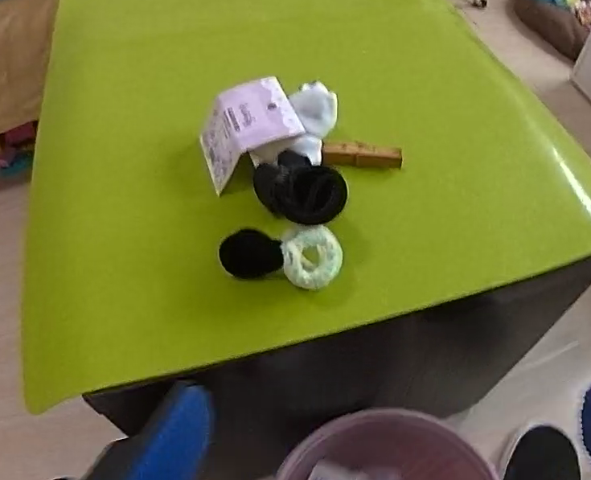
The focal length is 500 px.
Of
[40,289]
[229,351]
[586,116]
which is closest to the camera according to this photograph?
[229,351]

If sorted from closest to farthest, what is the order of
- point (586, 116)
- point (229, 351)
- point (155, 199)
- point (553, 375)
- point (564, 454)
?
point (229, 351) < point (155, 199) < point (564, 454) < point (553, 375) < point (586, 116)

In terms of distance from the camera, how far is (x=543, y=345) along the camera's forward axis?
2.249 feet

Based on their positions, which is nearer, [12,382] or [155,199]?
[155,199]

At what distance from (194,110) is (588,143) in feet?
3.196

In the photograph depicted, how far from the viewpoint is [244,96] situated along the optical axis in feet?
1.112

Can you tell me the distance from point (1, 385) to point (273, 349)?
58.9 centimetres

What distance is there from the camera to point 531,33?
129.5cm

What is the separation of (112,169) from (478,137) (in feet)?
0.962

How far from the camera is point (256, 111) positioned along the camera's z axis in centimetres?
32.9

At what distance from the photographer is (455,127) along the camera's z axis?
39.1 cm

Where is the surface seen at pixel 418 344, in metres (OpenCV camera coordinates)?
(0.086, 0.075, 0.339)

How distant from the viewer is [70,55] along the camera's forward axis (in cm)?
45.2

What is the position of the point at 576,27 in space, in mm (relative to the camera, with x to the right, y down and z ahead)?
(787, -638, 1177)

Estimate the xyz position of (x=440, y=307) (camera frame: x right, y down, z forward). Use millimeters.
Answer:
(89, 42, 296)

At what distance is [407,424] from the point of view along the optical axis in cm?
42.9

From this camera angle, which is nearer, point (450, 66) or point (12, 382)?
point (450, 66)

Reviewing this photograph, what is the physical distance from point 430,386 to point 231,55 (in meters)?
0.368

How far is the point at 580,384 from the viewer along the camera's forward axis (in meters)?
0.644

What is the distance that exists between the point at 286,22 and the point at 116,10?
20.1 centimetres

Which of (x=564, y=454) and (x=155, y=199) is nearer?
(x=155, y=199)

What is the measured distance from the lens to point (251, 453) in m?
0.447

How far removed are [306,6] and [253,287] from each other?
356mm
